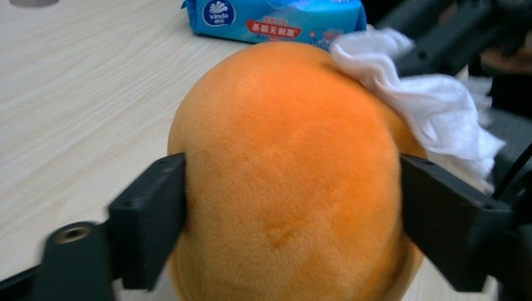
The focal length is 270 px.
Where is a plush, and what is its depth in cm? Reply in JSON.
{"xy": [290, 141], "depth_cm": 7.6}
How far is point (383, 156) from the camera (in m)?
0.08
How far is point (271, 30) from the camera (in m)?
0.30
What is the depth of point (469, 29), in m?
0.09
